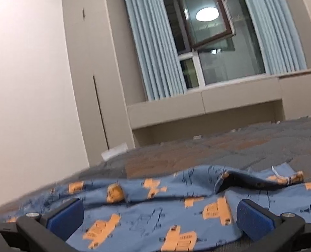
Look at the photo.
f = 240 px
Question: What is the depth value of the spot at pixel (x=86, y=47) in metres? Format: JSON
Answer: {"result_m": 2.31}

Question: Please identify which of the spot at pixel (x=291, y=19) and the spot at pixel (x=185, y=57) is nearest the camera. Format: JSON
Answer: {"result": "spot at pixel (x=291, y=19)"}

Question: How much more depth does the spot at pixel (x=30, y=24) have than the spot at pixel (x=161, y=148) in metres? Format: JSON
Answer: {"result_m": 0.56}

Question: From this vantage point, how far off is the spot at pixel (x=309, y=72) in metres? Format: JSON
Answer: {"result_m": 1.69}

